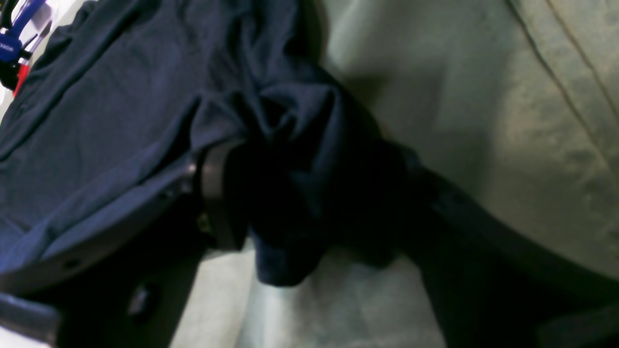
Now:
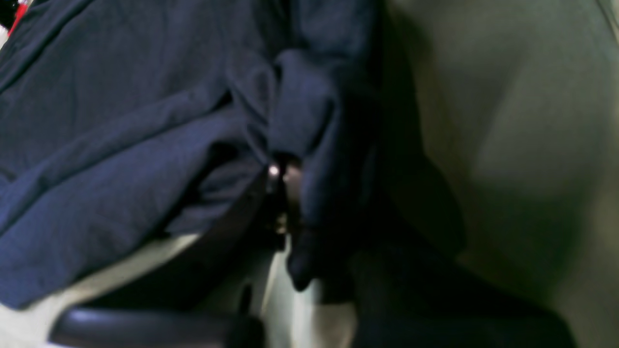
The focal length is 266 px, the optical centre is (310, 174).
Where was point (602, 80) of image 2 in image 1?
[490, 99]
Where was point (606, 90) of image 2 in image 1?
[493, 106]
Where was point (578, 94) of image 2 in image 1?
[472, 112]
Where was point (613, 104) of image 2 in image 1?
[501, 117]
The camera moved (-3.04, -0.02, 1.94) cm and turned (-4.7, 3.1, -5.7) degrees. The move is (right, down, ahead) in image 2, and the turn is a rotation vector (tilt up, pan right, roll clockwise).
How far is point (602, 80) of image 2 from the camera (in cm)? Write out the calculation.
Match in image 1: (490, 99)
Lens distortion: too large to triangulate
Depth by eye ≈ 9.0 cm
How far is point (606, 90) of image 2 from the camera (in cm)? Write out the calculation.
Match in image 1: (493, 106)
Lens distortion: too large to triangulate
Depth by eye ≈ 8.9 cm
